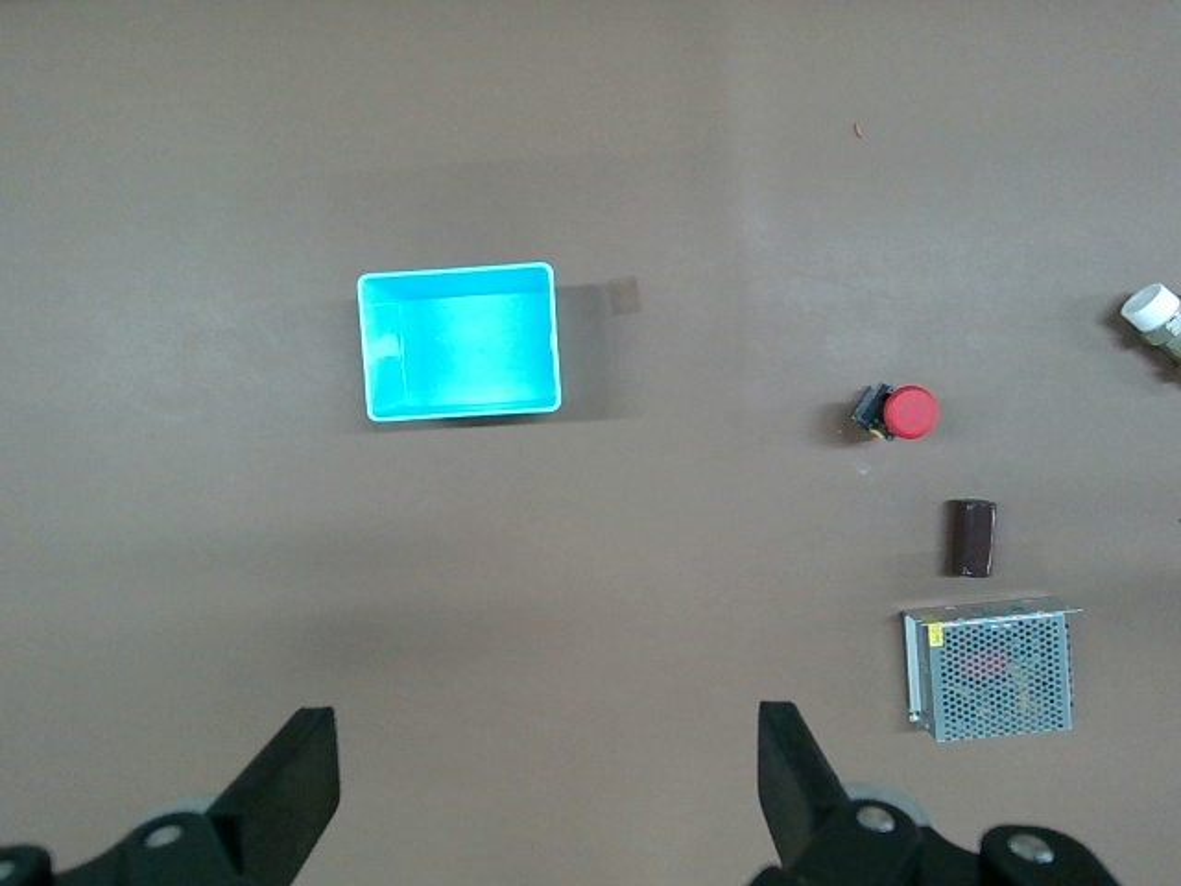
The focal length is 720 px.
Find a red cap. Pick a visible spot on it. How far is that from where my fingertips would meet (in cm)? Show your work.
Where the fingertips would meet: pixel (551, 721), depth ≈ 16.4 cm
Red cap: pixel (912, 407), depth ≈ 51.2 cm
Forward = object depth − fingertip depth = 51.2 − 16.4 = 34.8 cm
Right of the fingertips ≈ 23.8 cm
Down from the fingertips ≈ -9.4 cm
Total distance = √(forward² + right² + down²) = √(34.8² + 23.8² + (-9.4)²) = 43.2 cm
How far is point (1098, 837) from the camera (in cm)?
61.0
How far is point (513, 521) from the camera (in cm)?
60.0
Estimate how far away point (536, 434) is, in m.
0.59
